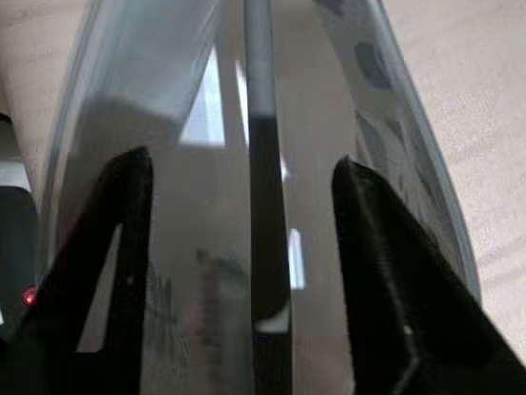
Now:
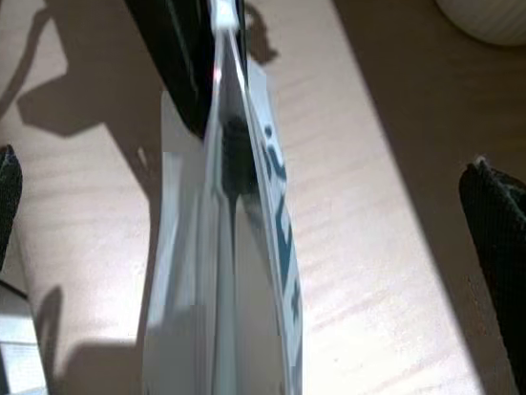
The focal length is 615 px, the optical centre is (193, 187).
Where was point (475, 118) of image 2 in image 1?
out of view
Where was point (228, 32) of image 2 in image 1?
out of view
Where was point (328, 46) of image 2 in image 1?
out of view
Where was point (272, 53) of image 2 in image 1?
out of view
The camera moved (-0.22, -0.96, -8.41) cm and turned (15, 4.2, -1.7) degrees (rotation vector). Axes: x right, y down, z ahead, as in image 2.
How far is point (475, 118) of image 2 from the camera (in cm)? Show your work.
Match in image 1: out of view, so can't triangulate
Estimated depth ~ 36.0 cm
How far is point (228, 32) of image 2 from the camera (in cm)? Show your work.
Match in image 1: out of view, so can't triangulate
Estimated depth ~ 16.0 cm
